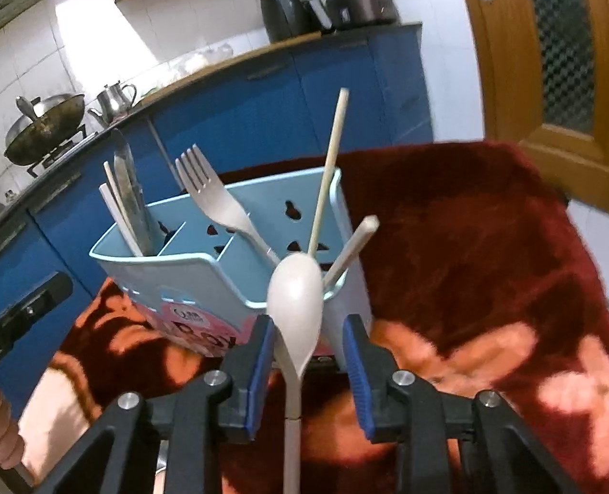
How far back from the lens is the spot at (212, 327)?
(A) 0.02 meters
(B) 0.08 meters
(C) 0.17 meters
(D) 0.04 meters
C
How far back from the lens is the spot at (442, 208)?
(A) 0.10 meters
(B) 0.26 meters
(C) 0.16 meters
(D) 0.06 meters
B
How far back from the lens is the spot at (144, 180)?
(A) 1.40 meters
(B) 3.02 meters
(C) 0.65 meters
C
